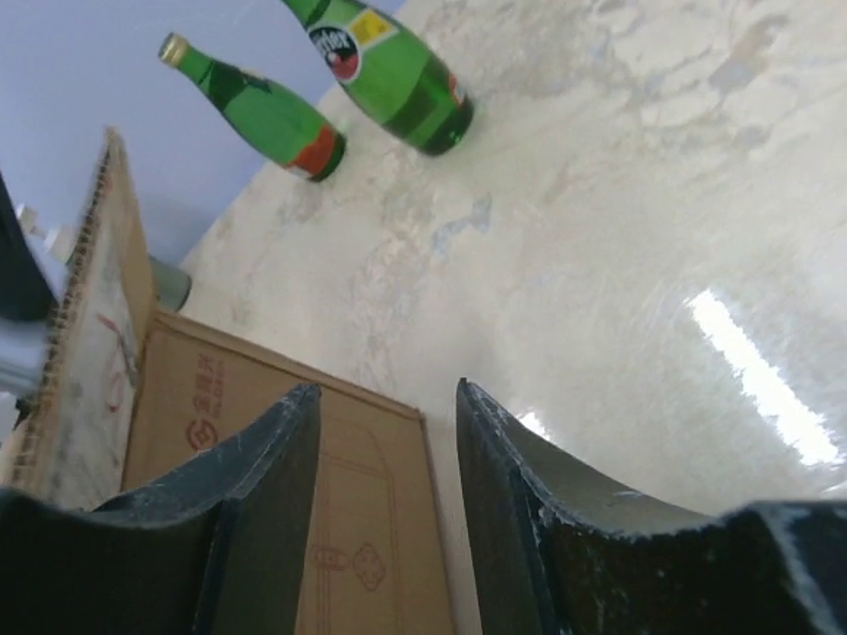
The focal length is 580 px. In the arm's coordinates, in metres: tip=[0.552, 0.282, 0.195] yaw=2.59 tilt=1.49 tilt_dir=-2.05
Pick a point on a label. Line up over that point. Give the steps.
Label: pixel (341, 46)
Going straight down, the gripper lands at: (639, 519)
Gap right in the image ≈ -0.083 m
Gap up in the image ≈ 0.305 m
Image right, in the arm's axes = (cos(yaw), sin(yaw)) = (cos(2.59), sin(2.59)) = (-0.852, 0.524)
Image up, in the arm's axes = (-sin(yaw), cos(yaw)) = (-0.524, -0.852)
Move = gap right · image right + gap up · image up = -0.083 · (-0.852, 0.524) + 0.305 · (-0.524, -0.852) = (-0.089, -0.303) m
Goal = tip + move = (0.552, 0.282) + (-0.089, -0.303) = (0.463, -0.021) m
Distance to move = √((-0.089)² + (-0.303)²) = 0.316 m
Already lined up (within 0.02 m)? 0.316 ≥ 0.02, so no
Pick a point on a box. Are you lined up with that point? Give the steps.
Box: pixel (163, 389)
Going straight down, the gripper lands at: (639, 519)
Gap right in the image ≈ -0.128 m
Gap up in the image ≈ 0.044 m
Image right, in the arm's axes = (cos(yaw), sin(yaw)) = (cos(2.59), sin(2.59)) = (-0.852, 0.524)
Image up, in the arm's axes = (-sin(yaw), cos(yaw)) = (-0.524, -0.852)
Move = gap right · image right + gap up · image up = -0.128 · (-0.852, 0.524) + 0.044 · (-0.524, -0.852) = (0.086, -0.105) m
Goal = tip + move = (0.552, 0.282) + (0.086, -0.105) = (0.638, 0.177) m
Distance to move = √(0.086² + (-0.105)²) = 0.136 m
Lined up (within 0.02 m)? 0.136 ≥ 0.02, so no
